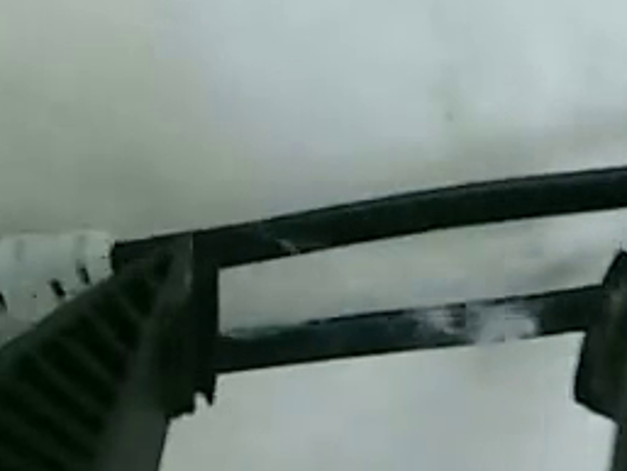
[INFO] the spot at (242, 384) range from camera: 152 millimeters
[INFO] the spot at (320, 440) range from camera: 156 millimeters
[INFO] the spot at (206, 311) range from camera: 134 millimeters
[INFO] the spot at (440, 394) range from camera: 151 millimeters
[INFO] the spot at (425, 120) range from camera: 130 millimeters
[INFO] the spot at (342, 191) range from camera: 135 millimeters
